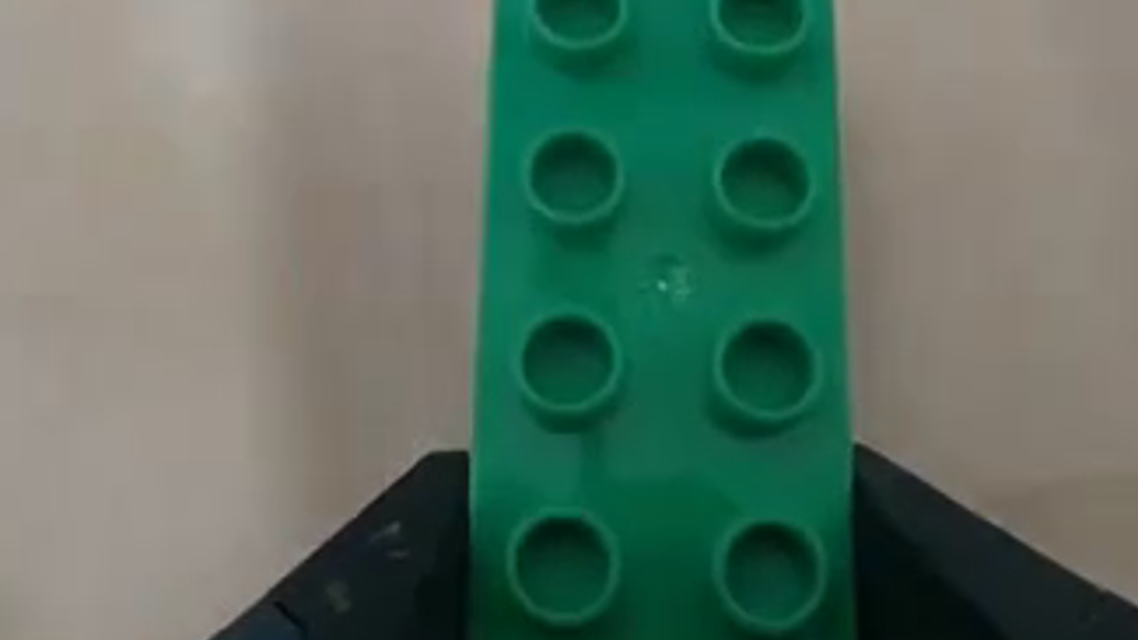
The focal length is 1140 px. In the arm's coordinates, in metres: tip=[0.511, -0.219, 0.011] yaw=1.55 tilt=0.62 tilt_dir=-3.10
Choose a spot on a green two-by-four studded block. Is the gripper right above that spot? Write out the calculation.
Green two-by-four studded block: at (667, 309)
Where the gripper would land: (639, 516)
Offset right in the image ≈ 0.002 m
Offset up in the image ≈ 0.015 m
Image right, in the arm's axes = (cos(yaw), sin(yaw)) = (cos(1.55), sin(1.55)) = (0.021, 1.000)
Image up, in the arm's axes = (-sin(yaw), cos(yaw)) = (-1.000, 0.021)
Move = offset right × image right + offset up × image up = 0.002 × (0.021, 1.000) + 0.015 × (-1.000, 0.021) = (-0.015, 0.002) m
Goal = tip + move = (0.511, -0.219) + (-0.015, 0.002) = (0.496, -0.217) m
Distance to move = √((-0.015)² + 0.002²) = 0.015 m
Lined up (within 0.02 m)? 0.015 < 0.02, so yes
